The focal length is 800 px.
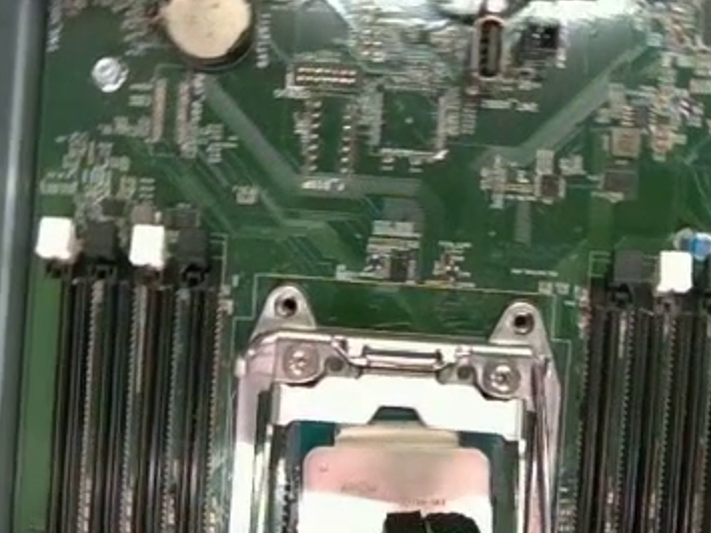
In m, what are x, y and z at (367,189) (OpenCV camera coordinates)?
(0.003, -0.018, 0.189)

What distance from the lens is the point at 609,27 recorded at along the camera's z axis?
18.6 centimetres

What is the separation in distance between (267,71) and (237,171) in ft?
0.082

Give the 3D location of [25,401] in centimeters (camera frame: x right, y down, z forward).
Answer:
(-7.9, 3.2, 19.1)

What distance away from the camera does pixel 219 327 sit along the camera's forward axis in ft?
0.625

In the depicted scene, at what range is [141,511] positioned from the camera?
0.626 feet

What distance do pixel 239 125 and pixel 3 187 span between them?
0.182 ft

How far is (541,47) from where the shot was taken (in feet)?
0.606

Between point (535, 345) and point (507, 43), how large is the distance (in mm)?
72

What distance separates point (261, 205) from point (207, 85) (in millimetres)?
32

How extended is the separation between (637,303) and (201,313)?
10.2cm

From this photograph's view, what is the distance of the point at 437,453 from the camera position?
0.182m

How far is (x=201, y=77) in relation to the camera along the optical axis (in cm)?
19.0

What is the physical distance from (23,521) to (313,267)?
0.092 m

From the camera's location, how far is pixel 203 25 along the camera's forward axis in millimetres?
183

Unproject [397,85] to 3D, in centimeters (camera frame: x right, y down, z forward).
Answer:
(1.0, -4.3, 18.8)

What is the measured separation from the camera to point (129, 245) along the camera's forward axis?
0.180 meters

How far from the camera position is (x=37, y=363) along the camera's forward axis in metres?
0.191
